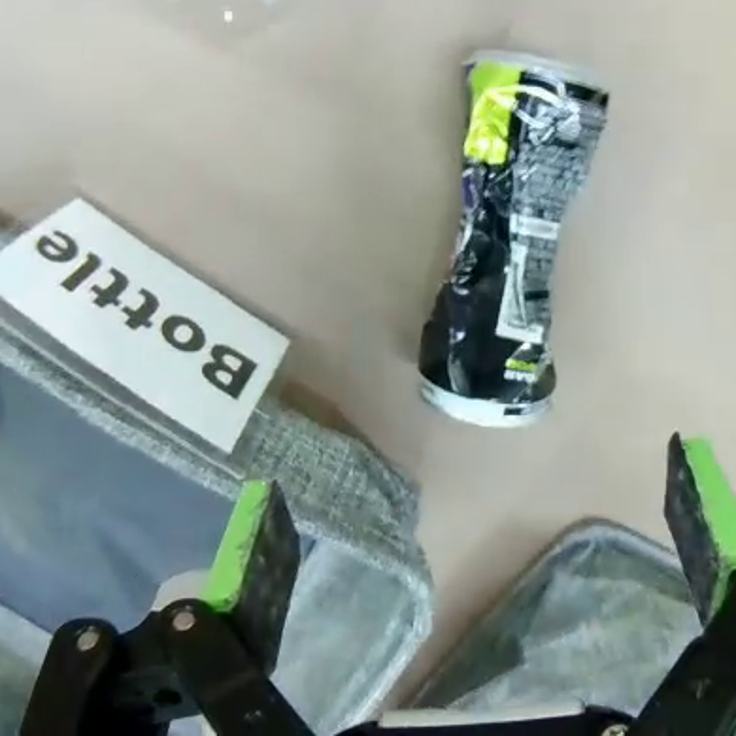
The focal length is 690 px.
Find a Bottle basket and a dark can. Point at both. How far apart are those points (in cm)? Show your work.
Bottle basket: pixel (334, 470), depth ≈ 24.9 cm
Dark can: pixel (510, 255), depth ≈ 23.9 cm
Offset in the image plane ≈ 10.2 cm
Depth offset = 24.9 - 23.9 = 1.0 cm
Total distance = √(offset in the image plane² + depth offset²) = √(10.2² + 1.0²) = 10.2 cm
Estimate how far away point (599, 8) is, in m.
0.27
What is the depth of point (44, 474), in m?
0.28
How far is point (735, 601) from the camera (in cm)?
8.5
